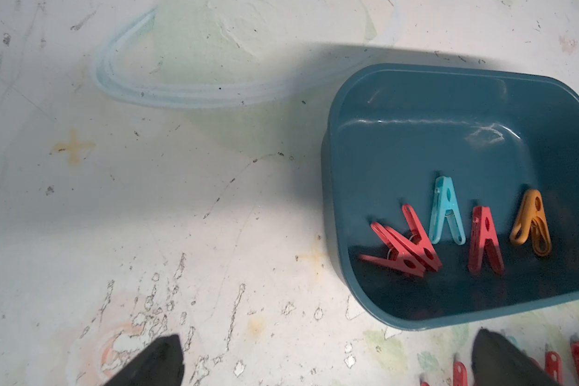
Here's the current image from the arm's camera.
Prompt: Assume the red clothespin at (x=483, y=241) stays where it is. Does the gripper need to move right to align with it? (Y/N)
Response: Y

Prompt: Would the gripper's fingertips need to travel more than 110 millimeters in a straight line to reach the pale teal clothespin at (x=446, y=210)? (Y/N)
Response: Y

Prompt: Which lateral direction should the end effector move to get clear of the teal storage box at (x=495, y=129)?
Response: left

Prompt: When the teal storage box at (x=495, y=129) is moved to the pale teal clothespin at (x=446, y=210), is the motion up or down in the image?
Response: down

